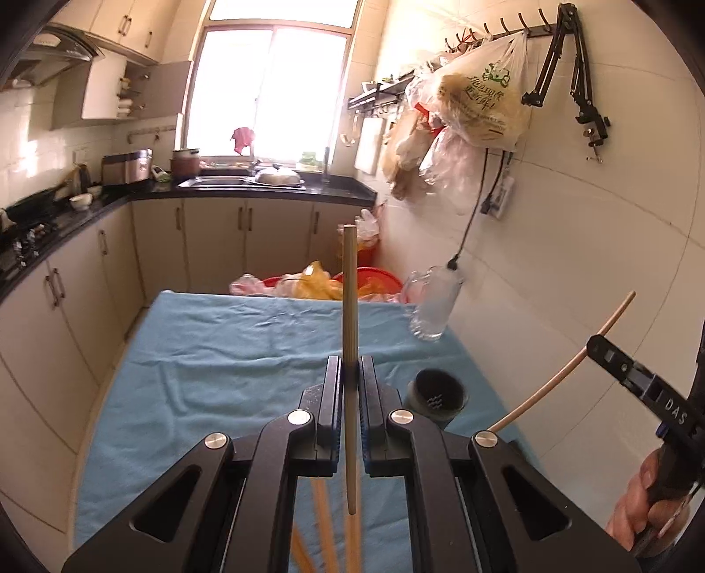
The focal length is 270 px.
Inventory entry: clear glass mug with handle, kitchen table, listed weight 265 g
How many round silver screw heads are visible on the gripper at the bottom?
Four
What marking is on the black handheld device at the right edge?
It has the letters DAS in white.
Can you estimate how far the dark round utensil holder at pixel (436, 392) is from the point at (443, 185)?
Around 569 mm.
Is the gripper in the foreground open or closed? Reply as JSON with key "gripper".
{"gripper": "closed"}
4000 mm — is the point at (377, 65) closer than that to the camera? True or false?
True.
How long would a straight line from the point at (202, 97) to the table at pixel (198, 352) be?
Around 1967 mm.
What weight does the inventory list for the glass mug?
265 g
